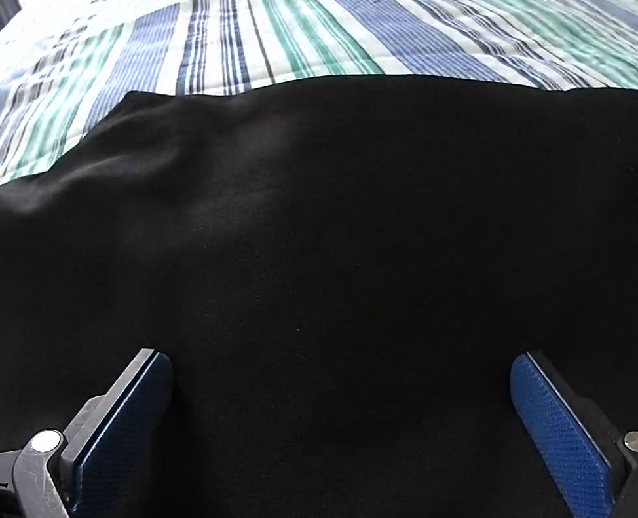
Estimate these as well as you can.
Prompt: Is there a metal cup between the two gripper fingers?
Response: No, there is no metal cup there.

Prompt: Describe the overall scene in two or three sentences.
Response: A large piece of black fabric lies spread over a striped cloth in white, blue and green, which looks like bedding. Two gripper fingers with blue textured pads reach in from the lower left and lower right corners. Nothing is being held between them.

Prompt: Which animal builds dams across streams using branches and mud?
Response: The beaver

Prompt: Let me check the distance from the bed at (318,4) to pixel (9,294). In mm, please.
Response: 324

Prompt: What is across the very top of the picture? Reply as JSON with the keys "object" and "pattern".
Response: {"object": "cloth", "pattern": "striped"}

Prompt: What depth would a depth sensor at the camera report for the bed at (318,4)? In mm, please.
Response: 305

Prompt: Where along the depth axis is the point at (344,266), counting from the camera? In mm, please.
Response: 117

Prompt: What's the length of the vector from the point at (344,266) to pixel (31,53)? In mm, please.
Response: 553

